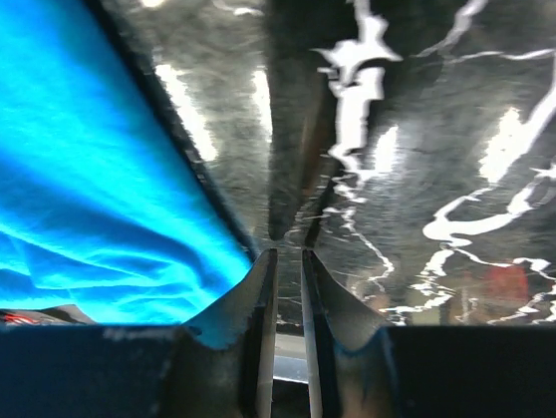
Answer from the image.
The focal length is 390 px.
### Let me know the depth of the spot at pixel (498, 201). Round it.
10 cm or so.

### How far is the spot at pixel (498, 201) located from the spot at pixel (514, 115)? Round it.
About 3 cm.

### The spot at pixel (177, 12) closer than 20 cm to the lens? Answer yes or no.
Yes.

